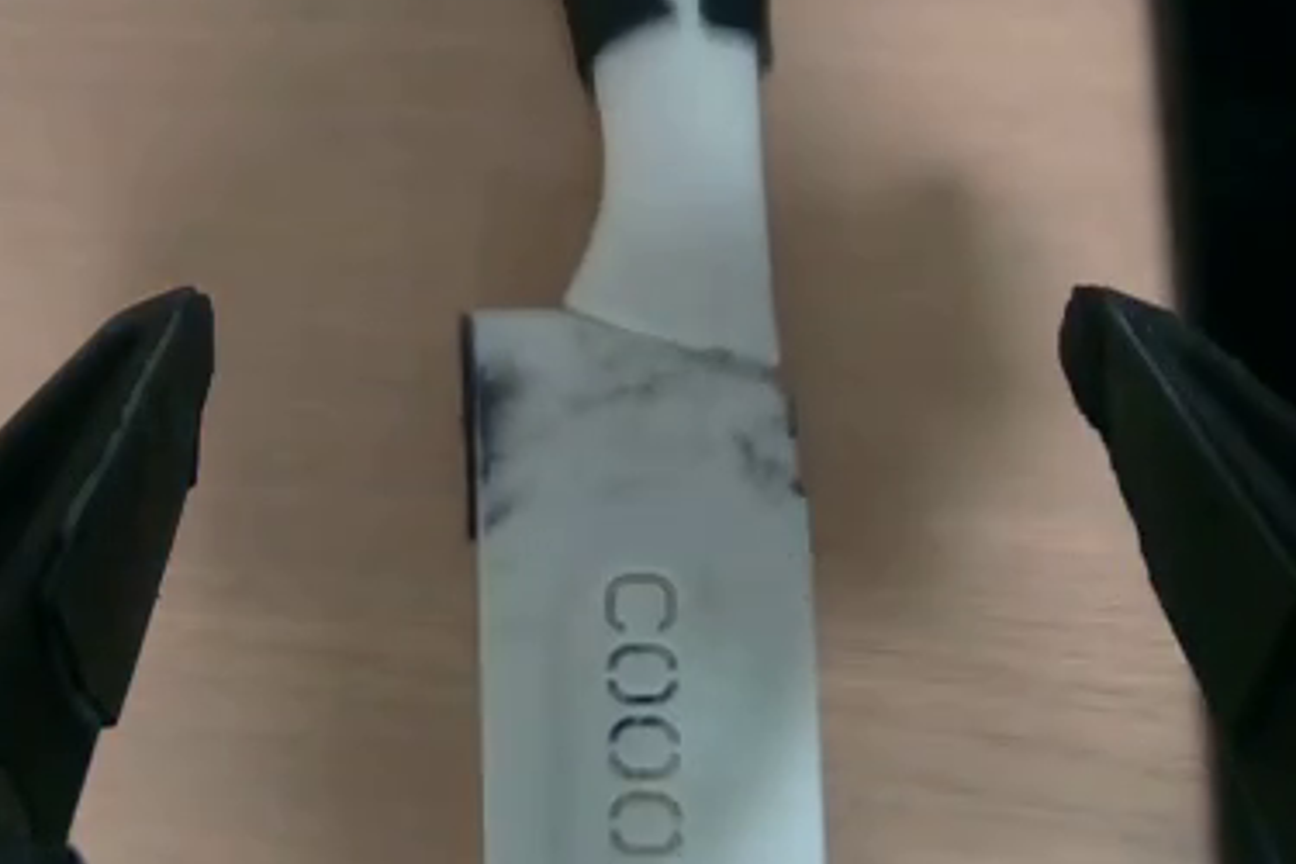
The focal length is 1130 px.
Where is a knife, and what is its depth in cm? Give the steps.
Location: (630, 433)
Edges: (465, 342), (775, 328)
Span in pixels = √((775 − 465)² + (342 − 328)²) = 310 px
Actual span ≈ 4.6 cm
Distance = focal length × actual span / span in pixels = 1130 × 4.6 / 310 = 16.8 cm
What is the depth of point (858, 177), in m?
0.19
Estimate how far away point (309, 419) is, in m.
0.17
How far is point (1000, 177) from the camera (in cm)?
18.6
